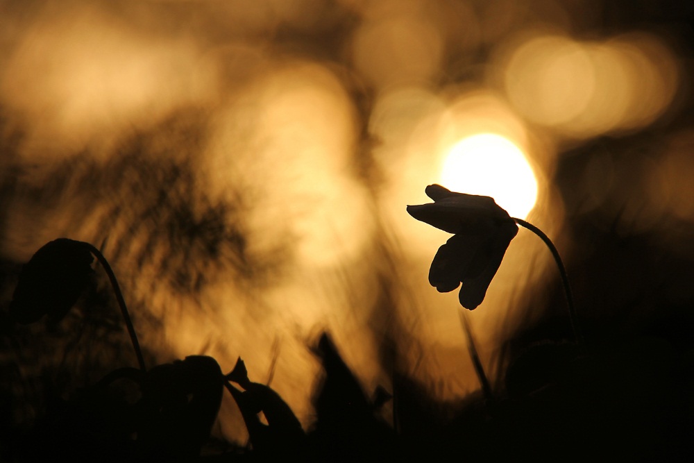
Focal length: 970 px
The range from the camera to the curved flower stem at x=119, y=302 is 0.19 metres.
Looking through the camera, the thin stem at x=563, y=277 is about 0.18 metres away.
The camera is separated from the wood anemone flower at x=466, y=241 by 0.19 metres.
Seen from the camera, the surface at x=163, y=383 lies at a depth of 0.18 metres.
